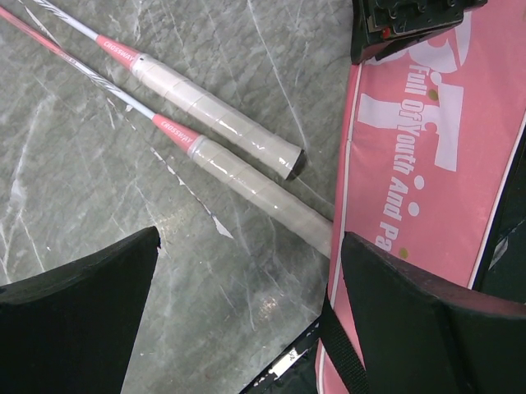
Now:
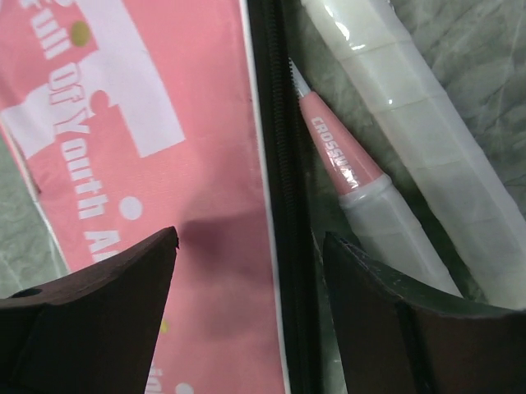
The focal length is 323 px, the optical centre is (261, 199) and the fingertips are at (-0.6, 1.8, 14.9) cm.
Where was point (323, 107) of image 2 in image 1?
[164, 117]
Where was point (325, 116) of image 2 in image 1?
[168, 121]
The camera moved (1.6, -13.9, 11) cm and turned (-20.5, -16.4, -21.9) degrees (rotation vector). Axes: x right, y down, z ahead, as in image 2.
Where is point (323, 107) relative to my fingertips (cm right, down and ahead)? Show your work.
In image 1: (164, 117)
Lens distortion: small
With the camera's turn undone = (164, 117) rotated by (20.5, 16.4, 21.9) degrees = (316, -36)
Shift in y = -36 − 107 = -143 px
Pixels from centre = -36 − 199 = -235 px
Depth = (focal length × move down − pixels from centre × move ahead) / shift = (323 × (-13.9) − (-235) × 11) / (-143) = (-4489.7 − (-2585)) / (-143) = -1904.7 / (-143) = 13.3 cm
Right of the camera = (x − centre x) × depth / focal length = (323 − 261) × 13.3 / 323 = 2.6 cm
Down from the camera = (y − centre y) × depth / focal length = (107 − 199) × 13.3 / 323 = -3.8 cm
From the fingertips = (right, down, depth) − fingertips = (2.6, -3.8, 13.3) − (-0.6, 1.8, 14.9) = (3.2, -5.6, -1.6) cm
Between the fingers? no
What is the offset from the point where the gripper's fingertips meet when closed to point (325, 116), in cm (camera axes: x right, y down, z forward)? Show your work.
In image 1: (168, 121)
Lens distortion: small
With the camera's turn undone = (168, 121) rotated by (20.5, 16.4, 21.9) degrees = (319, -30)
Shift in y = -30 − 116 = -146 px
Pixels from centre = -30 − 199 = -229 px
Depth = (focal length × move down − pixels from centre × move ahead) / shift = (323 × (-13.9) − (-229) × 11) / (-146) = (-4489.7 − (-2519)) / (-146) = -1970.7 / (-146) = 13.5 cm
Right of the camera = (x − centre x) × depth / focal length = (325 − 261) × 13.5 / 323 = 2.7 cm
Down from the camera = (y − centre y) × depth / focal length = (116 − 199) × 13.5 / 323 = -3.5 cm
From the fingertips = (right, down, depth) − fingertips = (2.7, -3.5, 13.5) − (-0.6, 1.8, 14.9) = (3.3, -5.3, -1.4) cm
Between the fingers? no
